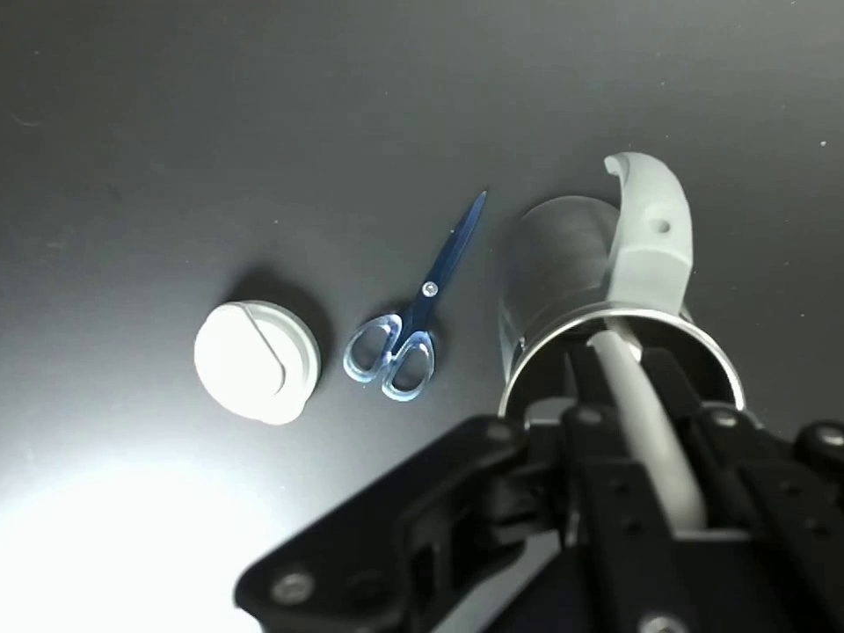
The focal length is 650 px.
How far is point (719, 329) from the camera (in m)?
0.453
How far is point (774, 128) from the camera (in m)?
0.409
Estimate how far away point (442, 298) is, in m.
0.451
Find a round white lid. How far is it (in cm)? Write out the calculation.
Pixel: (258, 363)
Edge pixels: (196, 339), (316, 379)
Size in pixels = √((316 - 196)² + (379 - 339)²) = 126 px
True size ≈ 8.7 cm
Distance = focal length · true size / size in pixels = 650 · 8.7 / 126 = 44.9 cm
